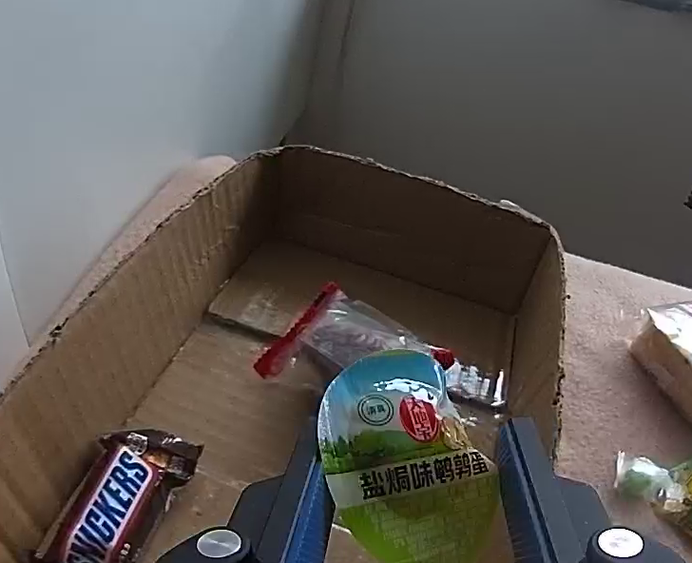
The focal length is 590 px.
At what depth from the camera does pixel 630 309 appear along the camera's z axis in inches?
13.84

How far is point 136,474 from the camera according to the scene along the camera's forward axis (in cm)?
19.1

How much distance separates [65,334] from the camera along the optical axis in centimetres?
19.0

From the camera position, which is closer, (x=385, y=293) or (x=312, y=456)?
(x=312, y=456)

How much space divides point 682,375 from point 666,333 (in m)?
0.026

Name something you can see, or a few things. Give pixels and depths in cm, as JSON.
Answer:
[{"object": "green egg pouch", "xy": [411, 472], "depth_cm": 10.7}, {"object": "cardboard box", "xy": [147, 298], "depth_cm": 23.8}, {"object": "bar", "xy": [112, 506], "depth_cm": 17.8}]

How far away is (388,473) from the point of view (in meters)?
0.106

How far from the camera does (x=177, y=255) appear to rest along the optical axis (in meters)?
0.255

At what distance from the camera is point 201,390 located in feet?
0.831

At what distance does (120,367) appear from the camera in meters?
0.224

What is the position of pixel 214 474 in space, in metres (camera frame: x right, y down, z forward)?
(-0.054, 0.076, 0.219)

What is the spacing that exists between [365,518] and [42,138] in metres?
0.229

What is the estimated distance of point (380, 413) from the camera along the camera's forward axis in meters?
0.113

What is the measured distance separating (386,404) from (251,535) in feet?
0.132

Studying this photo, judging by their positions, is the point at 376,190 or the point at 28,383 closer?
the point at 28,383

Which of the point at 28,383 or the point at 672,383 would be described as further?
the point at 672,383

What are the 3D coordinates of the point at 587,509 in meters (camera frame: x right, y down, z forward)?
(0.039, 0.038, 0.084)

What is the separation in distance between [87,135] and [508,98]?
1.995 feet
